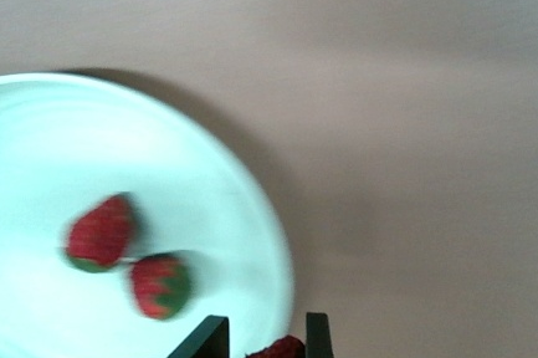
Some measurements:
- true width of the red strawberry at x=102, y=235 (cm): 3.3
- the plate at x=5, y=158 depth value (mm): 224
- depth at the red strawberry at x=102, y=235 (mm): 214
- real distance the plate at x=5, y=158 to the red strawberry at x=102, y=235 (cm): 6.1
